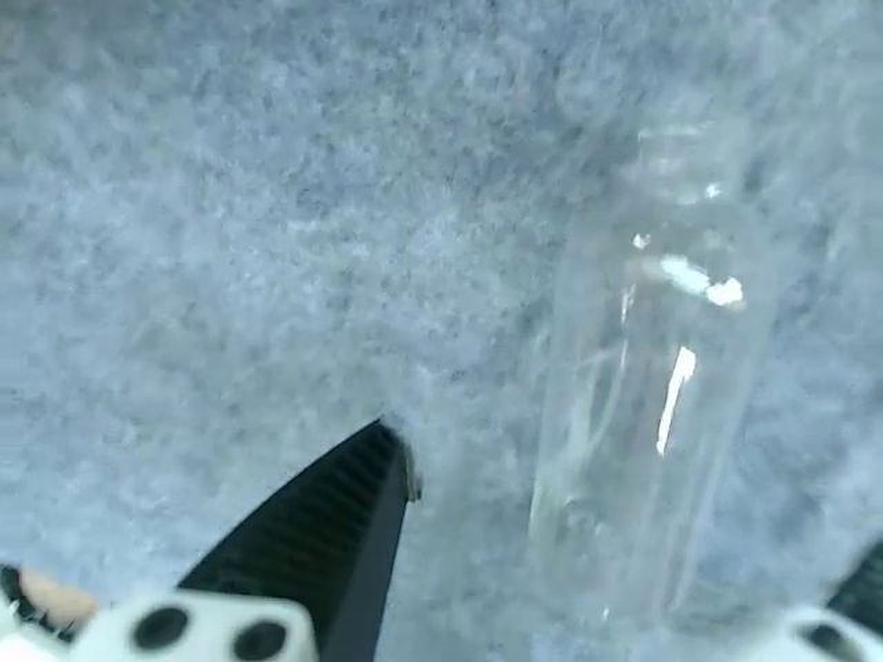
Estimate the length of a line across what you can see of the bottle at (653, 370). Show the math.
True size ≈ 5.0 cm
Opposite edges: (551, 358), (751, 383)
Size in pixels = √((751 - 551)² + (383 - 358)²) = 202 px
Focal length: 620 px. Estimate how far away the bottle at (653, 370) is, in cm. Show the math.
Depth = focal length × true size / size in pixels = 620 × 5.0 / 202 = 15.3 cm
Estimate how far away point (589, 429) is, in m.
0.168
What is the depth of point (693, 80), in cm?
12.4
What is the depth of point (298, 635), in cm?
7.3
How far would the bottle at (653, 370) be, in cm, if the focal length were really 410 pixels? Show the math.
Depth = focal length × true size / size in pixels = 410 × 5.0 / 202 = 10.1 cm
